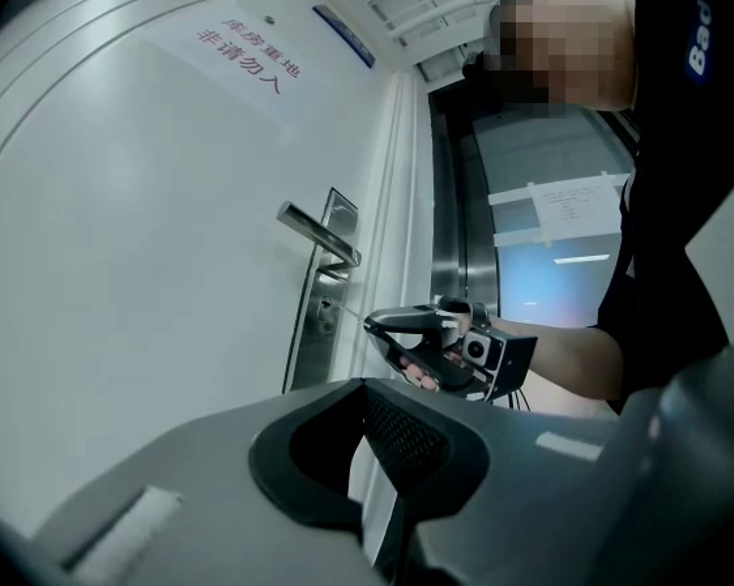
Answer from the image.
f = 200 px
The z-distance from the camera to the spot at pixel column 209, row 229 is 0.17 m.
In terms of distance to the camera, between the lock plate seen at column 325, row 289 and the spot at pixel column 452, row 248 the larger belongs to the spot at pixel column 452, row 248.
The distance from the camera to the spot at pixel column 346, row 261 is 0.27 m.
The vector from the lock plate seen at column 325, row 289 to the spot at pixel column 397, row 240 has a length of 0.19 m.
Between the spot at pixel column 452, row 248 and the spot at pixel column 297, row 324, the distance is 0.59 m.
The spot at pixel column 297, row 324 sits 0.26 m from the camera.
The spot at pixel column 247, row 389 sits 0.20 m from the camera.
